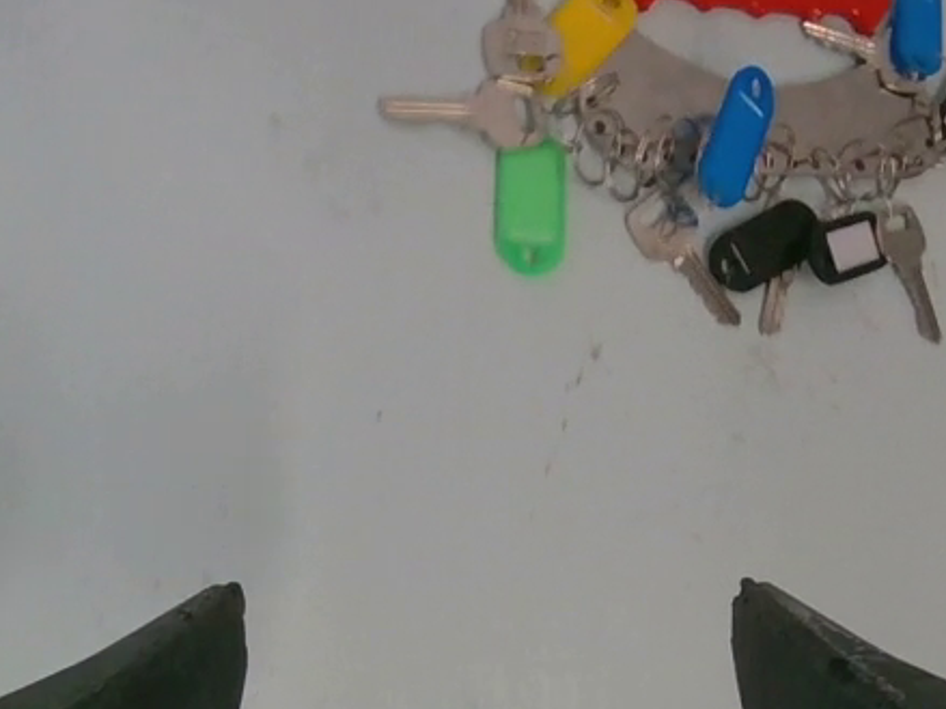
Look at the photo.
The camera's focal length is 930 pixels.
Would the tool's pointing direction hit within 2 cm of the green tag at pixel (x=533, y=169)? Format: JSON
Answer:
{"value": false}
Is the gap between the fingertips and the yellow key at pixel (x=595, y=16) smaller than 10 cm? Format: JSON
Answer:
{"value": false}
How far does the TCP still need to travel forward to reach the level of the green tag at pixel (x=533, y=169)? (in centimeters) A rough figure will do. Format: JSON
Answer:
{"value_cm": 19}
